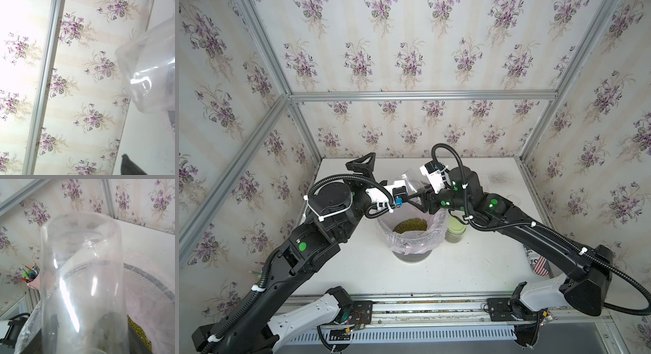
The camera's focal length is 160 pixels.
In camera coordinates, the point at (69,40) has a depth of 63 cm.
The point at (86,86) lies at roughly 69 cm from the camera.
Comparing the point at (100,157) and the point at (9,84), the more distant object is the point at (100,157).
The picture puts the point at (170,152) at a depth of 56 cm.
